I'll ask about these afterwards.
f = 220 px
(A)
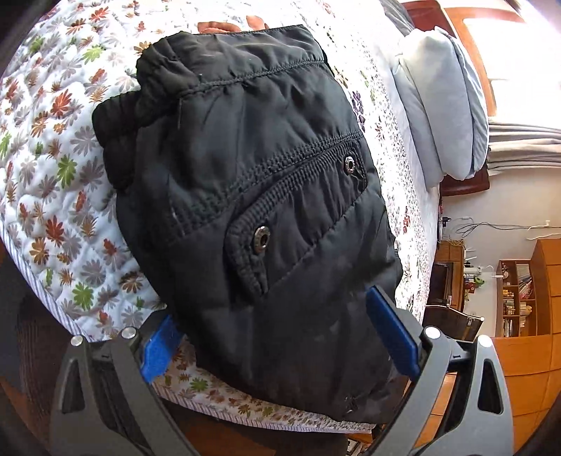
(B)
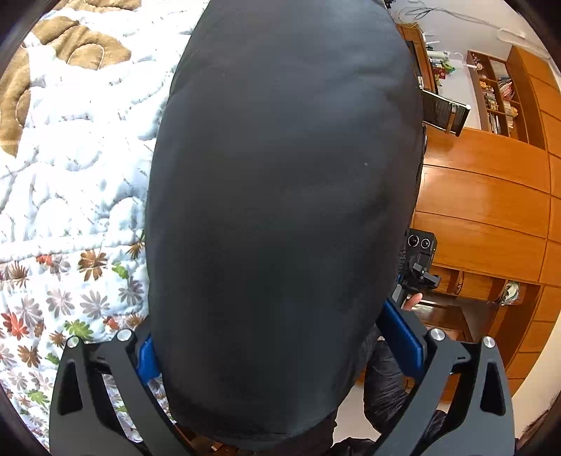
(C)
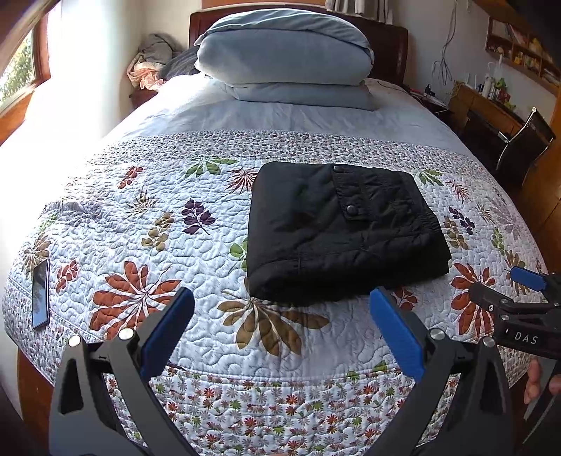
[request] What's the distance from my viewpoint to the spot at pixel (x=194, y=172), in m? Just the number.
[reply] 0.468
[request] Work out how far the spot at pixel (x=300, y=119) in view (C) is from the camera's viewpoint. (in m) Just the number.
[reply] 0.691
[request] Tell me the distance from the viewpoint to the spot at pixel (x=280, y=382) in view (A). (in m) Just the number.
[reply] 0.119
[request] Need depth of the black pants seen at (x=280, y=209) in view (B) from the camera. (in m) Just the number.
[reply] 0.062
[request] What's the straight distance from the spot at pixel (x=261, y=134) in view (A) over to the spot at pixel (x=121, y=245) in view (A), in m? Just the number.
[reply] 0.082
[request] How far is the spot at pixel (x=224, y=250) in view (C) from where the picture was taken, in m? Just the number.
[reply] 0.334
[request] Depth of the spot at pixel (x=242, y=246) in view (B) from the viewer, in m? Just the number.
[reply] 0.064
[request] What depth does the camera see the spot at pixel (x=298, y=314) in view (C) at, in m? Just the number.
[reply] 0.272
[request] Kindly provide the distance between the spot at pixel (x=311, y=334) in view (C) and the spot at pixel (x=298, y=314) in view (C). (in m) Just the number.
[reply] 0.033
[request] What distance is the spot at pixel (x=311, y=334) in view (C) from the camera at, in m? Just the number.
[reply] 0.254
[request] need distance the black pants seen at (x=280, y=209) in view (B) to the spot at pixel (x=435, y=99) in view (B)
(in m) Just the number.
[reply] 1.351
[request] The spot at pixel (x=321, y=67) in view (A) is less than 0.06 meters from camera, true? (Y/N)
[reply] N
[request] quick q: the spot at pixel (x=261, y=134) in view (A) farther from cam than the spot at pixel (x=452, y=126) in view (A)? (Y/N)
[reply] N
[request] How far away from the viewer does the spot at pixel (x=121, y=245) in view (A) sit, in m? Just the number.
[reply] 0.082
